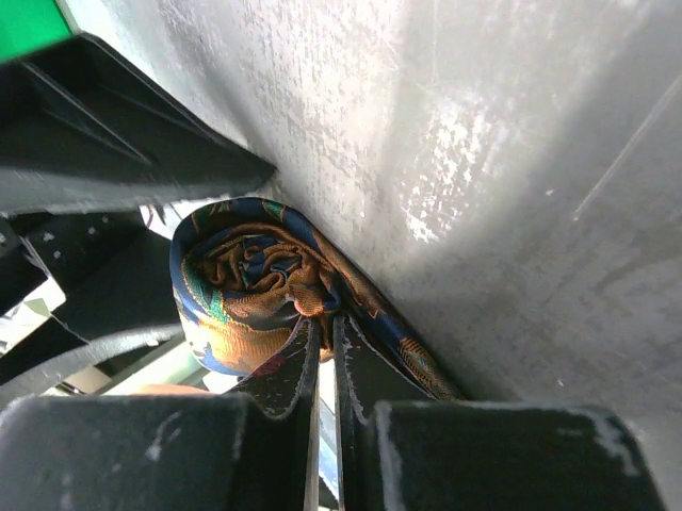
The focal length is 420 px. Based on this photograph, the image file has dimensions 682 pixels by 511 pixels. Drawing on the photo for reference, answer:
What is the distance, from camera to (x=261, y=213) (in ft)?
0.46

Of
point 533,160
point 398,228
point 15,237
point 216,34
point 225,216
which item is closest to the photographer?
point 533,160

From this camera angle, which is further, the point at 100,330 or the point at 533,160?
the point at 100,330

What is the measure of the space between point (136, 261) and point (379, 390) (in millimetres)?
158

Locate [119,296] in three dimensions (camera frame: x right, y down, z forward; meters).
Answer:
(-0.097, 0.016, 0.182)

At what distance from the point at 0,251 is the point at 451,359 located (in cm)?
17.4

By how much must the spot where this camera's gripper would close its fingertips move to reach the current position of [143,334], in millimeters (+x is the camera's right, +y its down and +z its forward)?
(-79, 12, 25)

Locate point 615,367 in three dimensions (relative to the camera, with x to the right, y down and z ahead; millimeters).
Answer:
(44, 17, 66)

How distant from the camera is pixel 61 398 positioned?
35 mm

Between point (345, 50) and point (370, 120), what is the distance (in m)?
0.01

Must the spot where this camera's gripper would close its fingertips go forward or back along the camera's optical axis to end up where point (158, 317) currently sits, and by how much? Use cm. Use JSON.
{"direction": "forward", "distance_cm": 2.6}

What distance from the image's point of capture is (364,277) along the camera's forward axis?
0.13 m

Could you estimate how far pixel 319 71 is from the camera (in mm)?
88

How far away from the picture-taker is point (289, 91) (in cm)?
10.2

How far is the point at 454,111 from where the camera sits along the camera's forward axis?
64 mm

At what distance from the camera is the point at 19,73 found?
12.1 centimetres

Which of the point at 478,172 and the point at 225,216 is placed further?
the point at 225,216

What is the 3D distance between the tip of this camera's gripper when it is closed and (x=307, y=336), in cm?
3.7

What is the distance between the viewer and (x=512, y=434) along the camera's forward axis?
33 millimetres

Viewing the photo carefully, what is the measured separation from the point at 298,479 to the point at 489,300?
49mm

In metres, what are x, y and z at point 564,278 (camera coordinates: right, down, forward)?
(0.035, 0.003, 0.065)

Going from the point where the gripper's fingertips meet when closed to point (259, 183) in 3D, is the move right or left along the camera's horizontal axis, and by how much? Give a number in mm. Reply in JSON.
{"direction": "left", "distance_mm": 22}

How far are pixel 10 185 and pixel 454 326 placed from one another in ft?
0.40

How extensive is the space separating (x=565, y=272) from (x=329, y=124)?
0.06m

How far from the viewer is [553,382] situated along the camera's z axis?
0.08 metres

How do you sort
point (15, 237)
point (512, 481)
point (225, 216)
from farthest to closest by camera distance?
point (15, 237) > point (225, 216) > point (512, 481)

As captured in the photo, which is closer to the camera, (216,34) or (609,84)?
(609,84)
